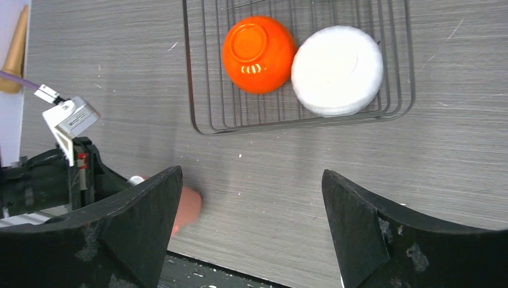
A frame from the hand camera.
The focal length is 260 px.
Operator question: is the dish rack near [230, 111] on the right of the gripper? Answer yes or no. No
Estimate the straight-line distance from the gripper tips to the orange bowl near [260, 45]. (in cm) Roughly 23.1 centimeters
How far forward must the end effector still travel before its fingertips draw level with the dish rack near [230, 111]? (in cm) Roughly 23.8 centimeters
